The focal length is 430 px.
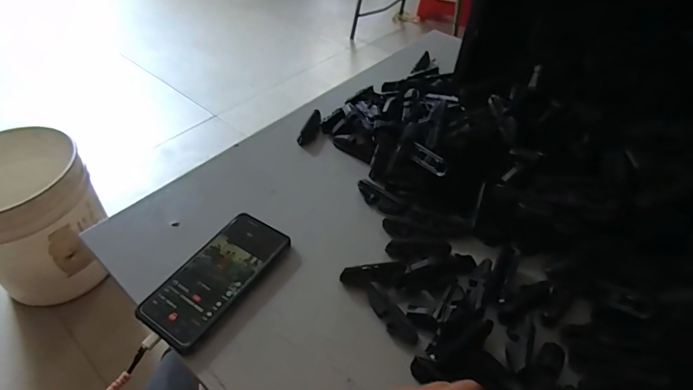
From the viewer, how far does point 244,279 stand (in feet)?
1.492

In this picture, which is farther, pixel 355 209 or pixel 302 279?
pixel 355 209

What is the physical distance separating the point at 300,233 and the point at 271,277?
73 mm

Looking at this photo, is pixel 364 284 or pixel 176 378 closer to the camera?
pixel 364 284

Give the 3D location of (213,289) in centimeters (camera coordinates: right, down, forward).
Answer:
(-14.2, 10.1, 44.3)

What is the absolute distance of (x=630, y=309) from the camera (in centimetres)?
43.4

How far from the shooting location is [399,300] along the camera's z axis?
0.449 meters

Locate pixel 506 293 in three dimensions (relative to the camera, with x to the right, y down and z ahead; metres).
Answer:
(0.168, 0.104, 0.464)

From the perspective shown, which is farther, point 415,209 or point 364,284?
point 415,209

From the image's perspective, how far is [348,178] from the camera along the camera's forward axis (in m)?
0.600

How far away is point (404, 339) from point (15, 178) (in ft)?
3.433

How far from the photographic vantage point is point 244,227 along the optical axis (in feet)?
1.666

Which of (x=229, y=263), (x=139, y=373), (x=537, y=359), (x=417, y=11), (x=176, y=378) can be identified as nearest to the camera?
(x=537, y=359)

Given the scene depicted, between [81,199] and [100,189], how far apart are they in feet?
4.845

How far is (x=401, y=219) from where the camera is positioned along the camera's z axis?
1.732ft

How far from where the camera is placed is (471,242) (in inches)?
20.18

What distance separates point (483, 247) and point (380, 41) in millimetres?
1978

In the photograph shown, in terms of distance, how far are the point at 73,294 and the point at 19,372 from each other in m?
0.260

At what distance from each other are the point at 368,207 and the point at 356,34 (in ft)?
6.124

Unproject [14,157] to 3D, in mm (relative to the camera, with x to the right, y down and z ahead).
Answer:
(-817, -91, 987)

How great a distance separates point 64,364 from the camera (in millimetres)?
1072

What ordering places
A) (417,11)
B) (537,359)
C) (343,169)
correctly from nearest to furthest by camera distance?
(537,359) < (343,169) < (417,11)

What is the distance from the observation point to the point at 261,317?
17.07 inches
